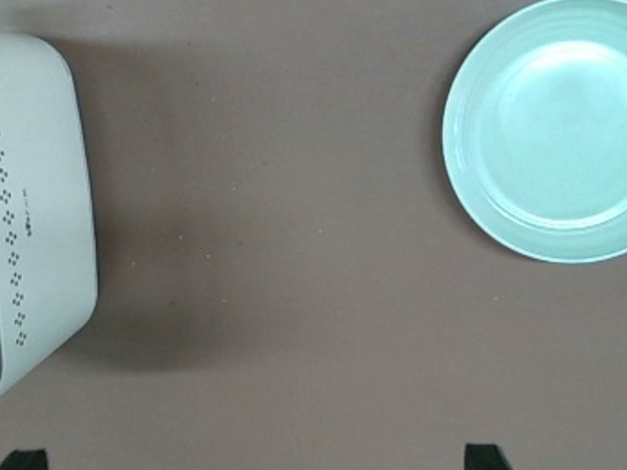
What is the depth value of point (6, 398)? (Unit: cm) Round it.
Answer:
About 62 cm from the camera.
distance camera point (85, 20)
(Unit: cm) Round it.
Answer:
The camera is 54 cm from point (85, 20).
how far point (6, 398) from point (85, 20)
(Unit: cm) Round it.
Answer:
34 cm or so.
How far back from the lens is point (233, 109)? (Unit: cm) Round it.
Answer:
About 55 cm from the camera.
